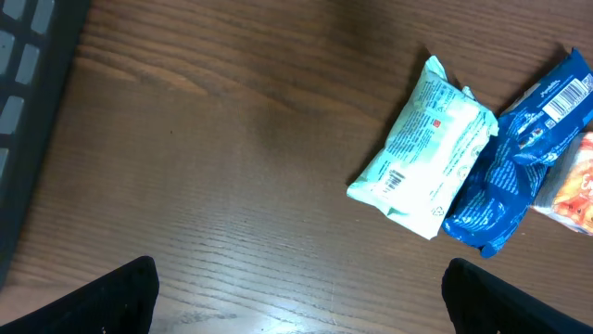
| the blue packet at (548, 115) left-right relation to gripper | right |
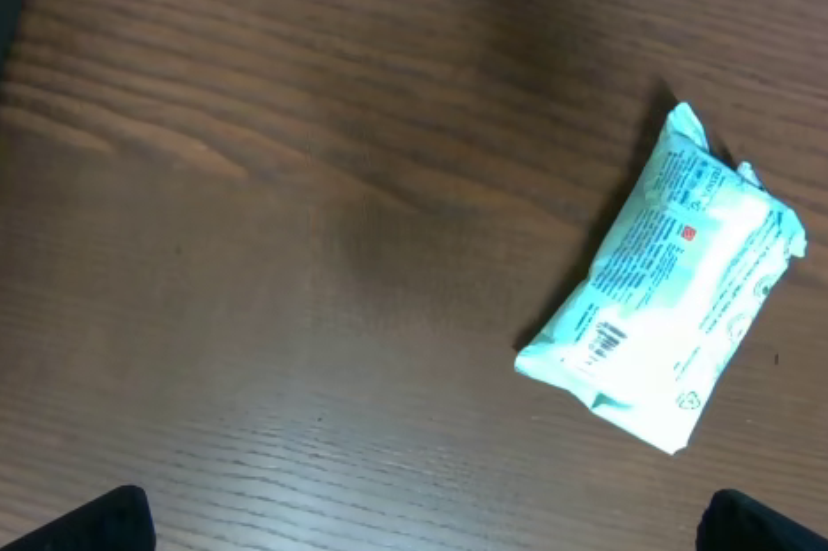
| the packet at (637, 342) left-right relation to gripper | right |
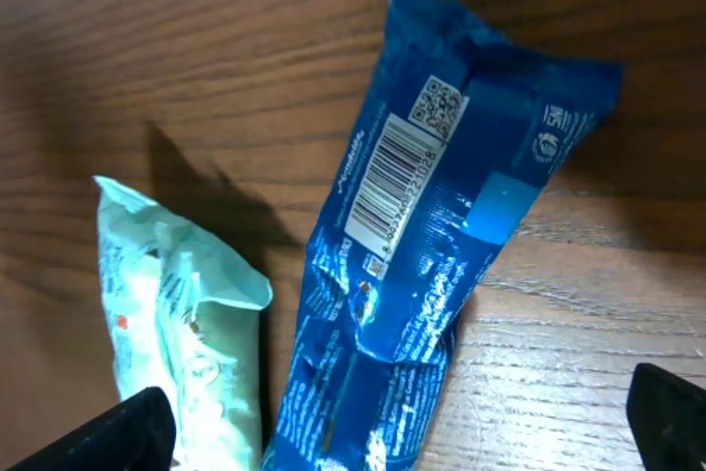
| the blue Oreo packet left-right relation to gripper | right |
